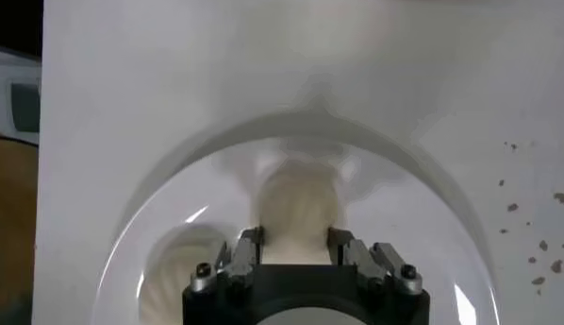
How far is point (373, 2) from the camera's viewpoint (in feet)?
0.84

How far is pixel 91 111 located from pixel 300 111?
0.18 meters

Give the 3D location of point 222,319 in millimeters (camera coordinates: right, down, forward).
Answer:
(-25, 65, 128)

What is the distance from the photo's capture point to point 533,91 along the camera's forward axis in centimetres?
25.3

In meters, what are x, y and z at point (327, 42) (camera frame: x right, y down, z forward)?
(0.038, -0.100, 0.257)

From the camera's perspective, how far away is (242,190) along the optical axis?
246 millimetres

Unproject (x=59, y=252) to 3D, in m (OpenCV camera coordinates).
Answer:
(-0.195, 0.079, 0.268)

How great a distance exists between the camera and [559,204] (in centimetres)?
25.4

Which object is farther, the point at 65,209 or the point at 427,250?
the point at 65,209

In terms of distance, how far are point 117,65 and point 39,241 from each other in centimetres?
16.8

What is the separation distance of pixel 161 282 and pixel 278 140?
0.13m

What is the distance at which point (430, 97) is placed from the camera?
0.26m

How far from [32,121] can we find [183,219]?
2.656ft

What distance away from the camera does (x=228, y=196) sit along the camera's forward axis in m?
0.25

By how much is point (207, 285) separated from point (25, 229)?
4.197ft

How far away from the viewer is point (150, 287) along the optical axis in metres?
0.22

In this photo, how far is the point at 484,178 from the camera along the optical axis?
0.840 feet

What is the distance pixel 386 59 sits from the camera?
0.840ft

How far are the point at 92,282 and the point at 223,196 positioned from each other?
14.4cm
